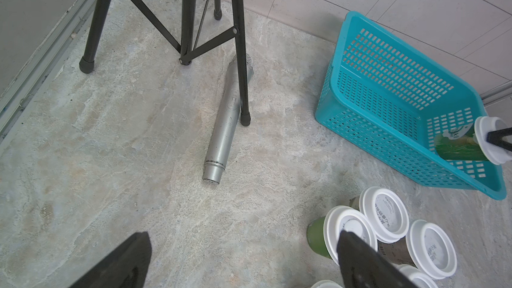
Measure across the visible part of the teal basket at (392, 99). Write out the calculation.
Actual size ~ 24.6 cm
Edges: (389, 165), (448, 70)
Size in the image = sqrt((448 - 389)**2 + (165 - 70)**2) = 112 px
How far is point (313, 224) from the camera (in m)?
0.303
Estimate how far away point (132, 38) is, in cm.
37.1
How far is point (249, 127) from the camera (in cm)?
36.2
